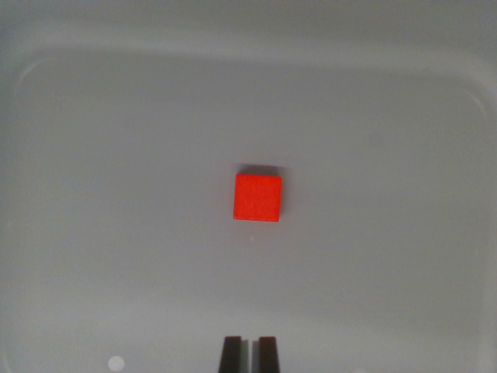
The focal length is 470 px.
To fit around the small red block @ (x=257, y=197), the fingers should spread 44 mm.
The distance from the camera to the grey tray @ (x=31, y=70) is 462 mm.
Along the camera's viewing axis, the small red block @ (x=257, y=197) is 454 mm out.
